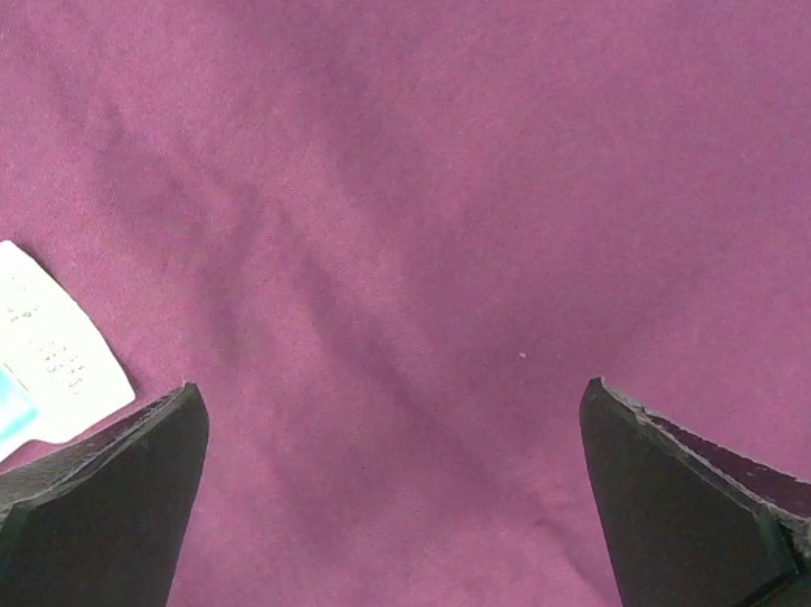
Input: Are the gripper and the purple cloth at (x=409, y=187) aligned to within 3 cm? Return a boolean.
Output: True
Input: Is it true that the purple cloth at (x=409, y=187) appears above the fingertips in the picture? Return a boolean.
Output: True.
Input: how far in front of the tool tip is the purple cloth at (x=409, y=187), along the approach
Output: Looks like 0.089 m.
